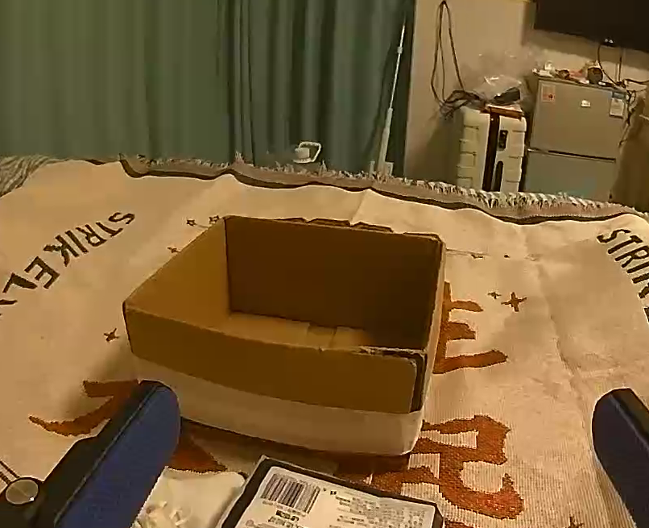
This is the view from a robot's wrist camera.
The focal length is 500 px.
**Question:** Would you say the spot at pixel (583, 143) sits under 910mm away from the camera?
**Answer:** No

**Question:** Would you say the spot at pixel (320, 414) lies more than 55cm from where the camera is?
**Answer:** No

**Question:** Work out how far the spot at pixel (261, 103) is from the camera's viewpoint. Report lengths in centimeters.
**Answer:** 238.0cm

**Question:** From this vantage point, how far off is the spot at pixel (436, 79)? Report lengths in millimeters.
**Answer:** 2122mm

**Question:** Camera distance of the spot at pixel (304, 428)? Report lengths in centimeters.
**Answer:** 32.3cm

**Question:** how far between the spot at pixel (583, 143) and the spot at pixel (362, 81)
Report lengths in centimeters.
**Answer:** 105.9cm

